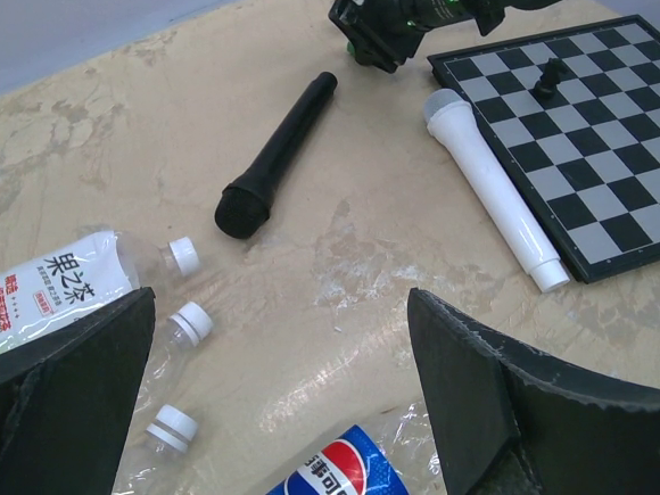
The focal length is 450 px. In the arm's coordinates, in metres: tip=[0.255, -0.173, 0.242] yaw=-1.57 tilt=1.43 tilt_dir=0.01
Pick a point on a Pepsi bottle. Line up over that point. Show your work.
Pepsi bottle: pixel (384, 455)
Where the gripper would land: (293, 424)
Gap right in the picture ≈ 0.059 m
Gap up in the picture ≈ -0.028 m
Picture right, in the arm's axes = (cos(yaw), sin(yaw)) = (cos(-1.57), sin(-1.57)) = (0.001, -1.000)
Picture up, in the arm's axes = (-sin(yaw), cos(yaw)) = (1.000, 0.001)
Move = gap right * picture right + gap up * picture up = 0.059 * (0.001, -1.000) + (-0.028) * (1.000, 0.001) = (-0.028, -0.059) m
Target = tip + move = (0.255, -0.173) + (-0.028, -0.059) = (0.227, -0.232) m
Distance to move = sqrt((-0.028)^2 + (-0.059)^2) = 0.065 m
Lined up already (within 0.02 m)? 0.065 >= 0.02, so no
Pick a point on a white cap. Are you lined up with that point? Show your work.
White cap: pixel (184, 250)
Where the gripper would land: (293, 424)
Gap right in the picture ≈ -0.089 m
Gap up in the picture ≈ 0.120 m
Picture right, in the arm's axes = (cos(yaw), sin(yaw)) = (cos(-1.57), sin(-1.57)) = (0.001, -1.000)
Picture up, in the arm's axes = (-sin(yaw), cos(yaw)) = (1.000, 0.001)
Move = gap right * picture right + gap up * picture up = -0.089 * (0.001, -1.000) + 0.120 * (1.000, 0.001) = (0.120, 0.089) m
Target = tip + move = (0.255, -0.173) + (0.120, 0.089) = (0.375, -0.084) m
Distance to move = sqrt(0.120^2 + 0.089^2) = 0.149 m
Lined up (within 0.02 m)? 0.149 >= 0.02, so no
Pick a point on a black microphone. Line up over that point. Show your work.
Black microphone: pixel (247, 198)
Where the gripper would land: (293, 424)
Gap right in the picture ≈ -0.043 m
Gap up in the picture ≈ 0.178 m
Picture right, in the arm's axes = (cos(yaw), sin(yaw)) = (cos(-1.57), sin(-1.57)) = (0.001, -1.000)
Picture up, in the arm's axes = (-sin(yaw), cos(yaw)) = (1.000, 0.001)
Move = gap right * picture right + gap up * picture up = -0.043 * (0.001, -1.000) + 0.178 * (1.000, 0.001) = (0.178, 0.043) m
Target = tip + move = (0.255, -0.173) + (0.178, 0.043) = (0.433, -0.130) m
Distance to move = sqrt(0.178^2 + 0.043^2) = 0.183 m
Lined up already (within 0.02 m)? 0.183 >= 0.02, so no
